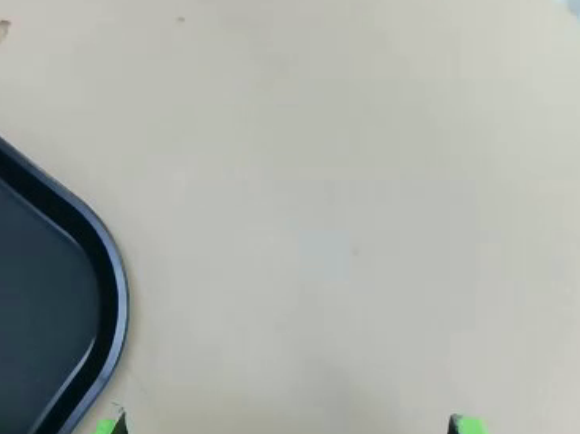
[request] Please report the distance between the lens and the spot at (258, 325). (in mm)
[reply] 250 mm, roughly.
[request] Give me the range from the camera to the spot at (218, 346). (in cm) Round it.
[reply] Maybe 25 cm.
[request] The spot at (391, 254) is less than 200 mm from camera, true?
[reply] No.
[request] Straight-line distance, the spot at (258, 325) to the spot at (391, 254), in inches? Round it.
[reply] The distance is about 3 in.
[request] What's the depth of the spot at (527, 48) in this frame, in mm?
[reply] Roughly 314 mm.
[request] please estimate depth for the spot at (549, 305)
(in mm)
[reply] Depth: 274 mm.
